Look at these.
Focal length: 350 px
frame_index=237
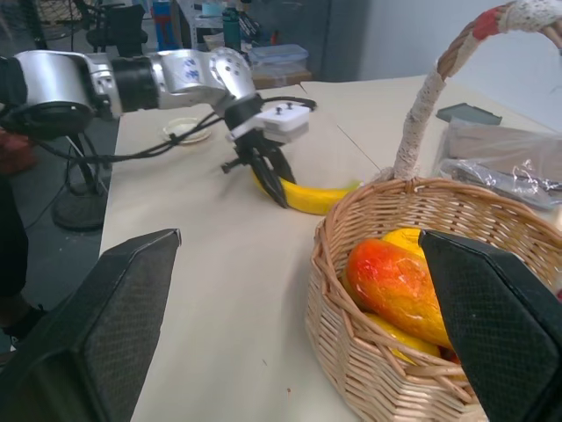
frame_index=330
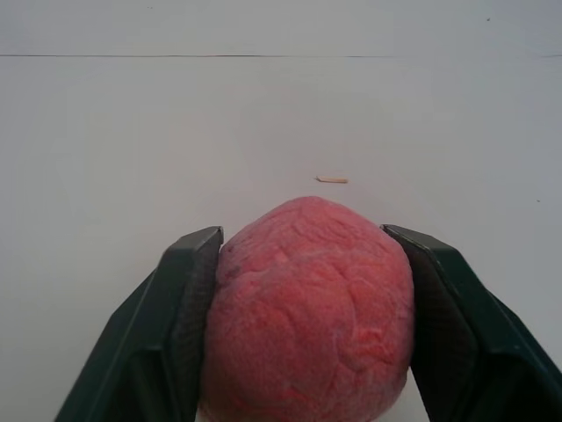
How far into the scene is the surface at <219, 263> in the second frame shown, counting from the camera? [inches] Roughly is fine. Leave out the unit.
3
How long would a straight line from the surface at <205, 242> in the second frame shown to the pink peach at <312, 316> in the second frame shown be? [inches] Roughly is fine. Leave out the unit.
1
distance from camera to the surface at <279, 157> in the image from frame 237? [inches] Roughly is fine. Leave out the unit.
17
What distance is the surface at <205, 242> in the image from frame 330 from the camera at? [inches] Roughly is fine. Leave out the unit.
3
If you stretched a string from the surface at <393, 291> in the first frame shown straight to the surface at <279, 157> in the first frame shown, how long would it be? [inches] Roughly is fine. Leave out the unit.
9
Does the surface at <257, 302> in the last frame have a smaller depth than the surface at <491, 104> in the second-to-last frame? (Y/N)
Y
